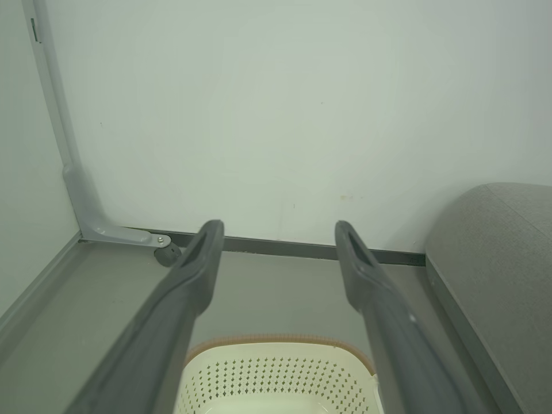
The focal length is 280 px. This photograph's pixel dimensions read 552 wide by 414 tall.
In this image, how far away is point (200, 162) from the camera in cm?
64.4

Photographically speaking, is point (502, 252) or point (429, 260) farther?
point (429, 260)

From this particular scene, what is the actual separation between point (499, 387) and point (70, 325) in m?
0.825

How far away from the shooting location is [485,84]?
562 millimetres

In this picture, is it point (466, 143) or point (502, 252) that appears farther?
point (466, 143)

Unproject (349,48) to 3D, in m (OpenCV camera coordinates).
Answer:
(0.137, -0.294, 0.528)

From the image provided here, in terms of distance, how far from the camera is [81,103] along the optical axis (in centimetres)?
56.4

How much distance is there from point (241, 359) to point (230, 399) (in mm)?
90

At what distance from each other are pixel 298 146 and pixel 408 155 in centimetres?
25.6

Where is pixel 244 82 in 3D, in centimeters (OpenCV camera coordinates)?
(-6.1, -24.3, 55.6)

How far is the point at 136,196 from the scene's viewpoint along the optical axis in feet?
2.255

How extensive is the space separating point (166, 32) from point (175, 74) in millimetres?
70

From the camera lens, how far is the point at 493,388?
1.589 ft

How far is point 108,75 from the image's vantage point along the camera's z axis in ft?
1.766

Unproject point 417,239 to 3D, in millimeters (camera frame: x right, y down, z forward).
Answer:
(401, 93, 785)

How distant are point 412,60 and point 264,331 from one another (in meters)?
0.624

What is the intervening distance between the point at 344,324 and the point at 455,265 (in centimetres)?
28.2

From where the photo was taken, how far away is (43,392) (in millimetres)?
436

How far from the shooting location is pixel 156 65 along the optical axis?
534 mm

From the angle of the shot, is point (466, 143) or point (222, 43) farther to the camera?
point (466, 143)

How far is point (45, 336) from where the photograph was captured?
20.25 inches
